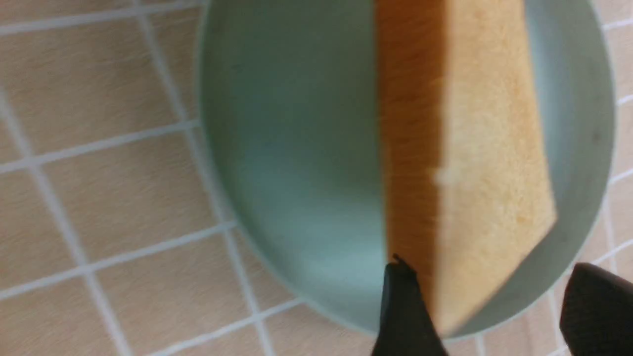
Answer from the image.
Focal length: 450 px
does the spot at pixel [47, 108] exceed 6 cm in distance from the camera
Yep.
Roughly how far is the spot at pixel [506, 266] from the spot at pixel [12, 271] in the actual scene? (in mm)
145 mm.
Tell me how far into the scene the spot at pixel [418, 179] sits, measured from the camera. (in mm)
115 mm.
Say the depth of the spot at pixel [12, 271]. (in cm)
13.5 cm.
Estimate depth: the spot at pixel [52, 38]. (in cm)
12.9 cm.
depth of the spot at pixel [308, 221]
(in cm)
16.7 cm.
